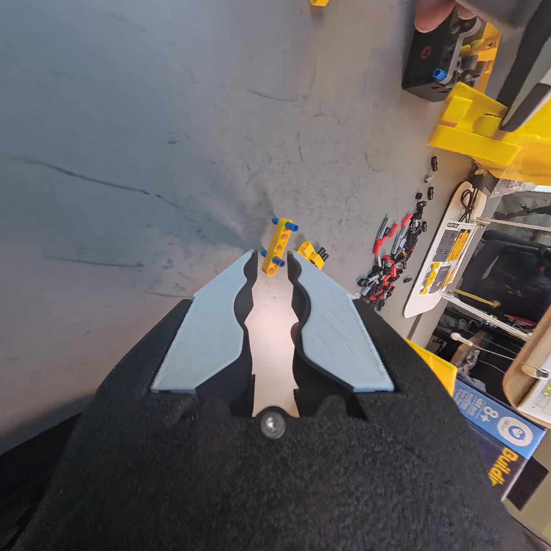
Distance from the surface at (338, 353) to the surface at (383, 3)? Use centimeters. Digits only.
21.8
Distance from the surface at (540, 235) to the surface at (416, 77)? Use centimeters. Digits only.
567.3
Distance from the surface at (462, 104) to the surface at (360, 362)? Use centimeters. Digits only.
12.6
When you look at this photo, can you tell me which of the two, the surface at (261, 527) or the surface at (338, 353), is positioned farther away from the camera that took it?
surface at (338, 353)
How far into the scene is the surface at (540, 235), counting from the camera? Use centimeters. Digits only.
384.3
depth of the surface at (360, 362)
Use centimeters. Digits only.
7.0
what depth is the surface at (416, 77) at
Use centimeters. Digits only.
17.6
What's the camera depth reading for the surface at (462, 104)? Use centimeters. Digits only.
10.6
